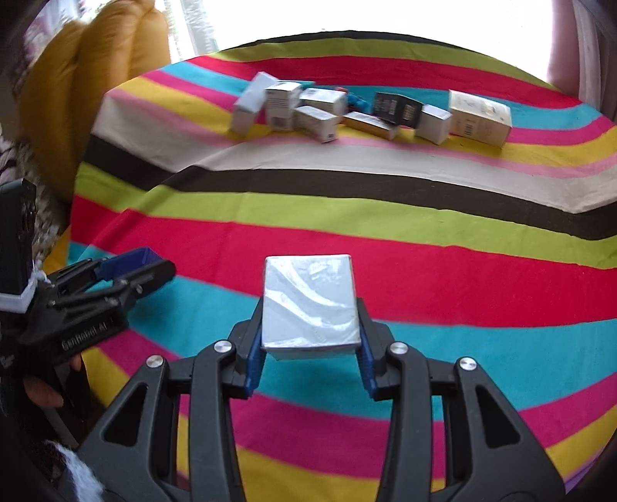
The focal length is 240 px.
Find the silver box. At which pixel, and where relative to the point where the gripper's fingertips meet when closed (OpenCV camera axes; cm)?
[308, 301], offset (-0.3, -1.2, -3.1)

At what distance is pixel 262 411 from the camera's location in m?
0.120

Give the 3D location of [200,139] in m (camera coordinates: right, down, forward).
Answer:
(-0.165, -0.153, 0.299)

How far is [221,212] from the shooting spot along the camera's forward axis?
0.767 feet

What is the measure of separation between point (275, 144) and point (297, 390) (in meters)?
0.291

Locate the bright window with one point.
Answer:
(385,19)

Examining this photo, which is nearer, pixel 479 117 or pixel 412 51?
pixel 479 117

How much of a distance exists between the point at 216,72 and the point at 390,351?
50.5cm

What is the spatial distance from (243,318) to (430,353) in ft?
0.436

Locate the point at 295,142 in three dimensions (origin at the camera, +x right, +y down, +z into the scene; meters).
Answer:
(-0.023, -0.136, 0.301)

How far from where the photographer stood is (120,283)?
0.123 meters

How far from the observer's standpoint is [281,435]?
10.9 centimetres

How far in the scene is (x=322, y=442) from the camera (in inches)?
4.10

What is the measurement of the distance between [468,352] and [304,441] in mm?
121

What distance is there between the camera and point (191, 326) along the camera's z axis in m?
0.162

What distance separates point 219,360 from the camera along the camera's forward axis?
70mm

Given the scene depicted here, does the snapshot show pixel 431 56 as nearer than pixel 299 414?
No

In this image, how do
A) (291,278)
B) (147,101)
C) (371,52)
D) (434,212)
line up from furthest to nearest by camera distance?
1. (371,52)
2. (147,101)
3. (434,212)
4. (291,278)

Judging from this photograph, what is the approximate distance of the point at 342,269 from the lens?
0.108 m
